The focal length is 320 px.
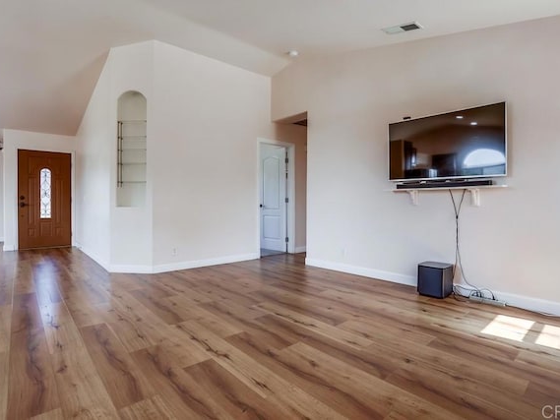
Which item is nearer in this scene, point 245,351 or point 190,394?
point 190,394

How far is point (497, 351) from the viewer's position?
90.2 inches

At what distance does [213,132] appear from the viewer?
5.39 m

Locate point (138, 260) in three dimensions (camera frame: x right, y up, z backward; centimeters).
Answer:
(-208, -74, -483)

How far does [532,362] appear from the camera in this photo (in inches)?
84.3

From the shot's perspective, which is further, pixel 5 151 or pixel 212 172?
pixel 5 151

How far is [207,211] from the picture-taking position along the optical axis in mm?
5346

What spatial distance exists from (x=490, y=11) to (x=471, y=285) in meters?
2.78

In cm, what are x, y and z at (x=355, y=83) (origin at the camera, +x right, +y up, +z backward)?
(110, 183, -464)

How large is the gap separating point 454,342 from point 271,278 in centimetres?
251

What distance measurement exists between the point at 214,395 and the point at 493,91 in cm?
377

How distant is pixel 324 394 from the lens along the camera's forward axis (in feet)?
5.90

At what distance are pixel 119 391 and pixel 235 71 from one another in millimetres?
5084

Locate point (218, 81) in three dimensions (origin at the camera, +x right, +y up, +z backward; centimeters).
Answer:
(-101, 215, -543)

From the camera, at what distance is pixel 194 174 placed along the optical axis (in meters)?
5.19

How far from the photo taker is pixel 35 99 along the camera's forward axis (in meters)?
6.13

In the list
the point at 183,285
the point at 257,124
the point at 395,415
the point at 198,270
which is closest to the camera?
the point at 395,415

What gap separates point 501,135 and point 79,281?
531 cm

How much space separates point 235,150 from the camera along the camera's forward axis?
567 cm

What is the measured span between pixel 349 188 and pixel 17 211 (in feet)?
25.0

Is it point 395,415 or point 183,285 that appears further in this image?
point 183,285

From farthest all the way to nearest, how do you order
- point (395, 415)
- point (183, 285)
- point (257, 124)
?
point (257, 124), point (183, 285), point (395, 415)

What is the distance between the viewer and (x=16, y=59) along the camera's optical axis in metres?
4.81
